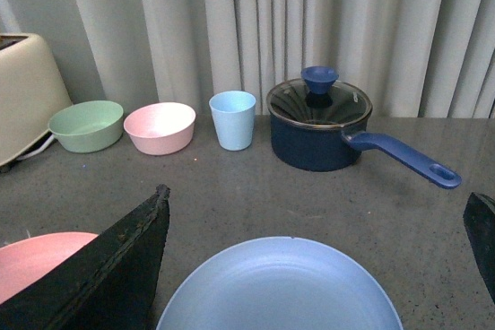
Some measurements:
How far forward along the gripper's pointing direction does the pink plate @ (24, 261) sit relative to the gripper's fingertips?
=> Approx. 175 mm.
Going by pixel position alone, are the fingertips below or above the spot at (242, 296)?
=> Above.
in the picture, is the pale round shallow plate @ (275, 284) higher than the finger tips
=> No.
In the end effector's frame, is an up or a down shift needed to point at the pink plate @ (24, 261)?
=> Down.
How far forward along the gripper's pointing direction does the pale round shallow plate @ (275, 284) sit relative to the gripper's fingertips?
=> Approx. 165 mm.
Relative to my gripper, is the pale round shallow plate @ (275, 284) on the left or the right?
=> Left.
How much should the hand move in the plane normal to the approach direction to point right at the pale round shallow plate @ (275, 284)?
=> Left: 18 mm and down: 269 mm.
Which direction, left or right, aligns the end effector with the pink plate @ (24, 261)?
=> Left.
